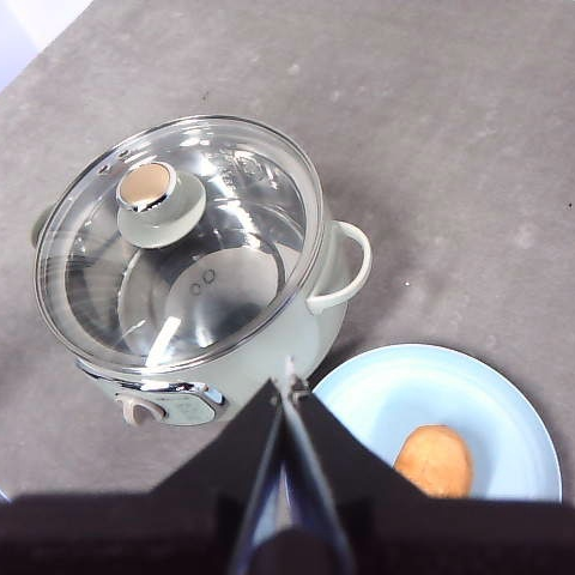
Q: Say which is nearer to the lens: the plate at pixel (391, 389) or the lid at pixel (164, 236). Answer in a sentence.
A: I'd say the lid.
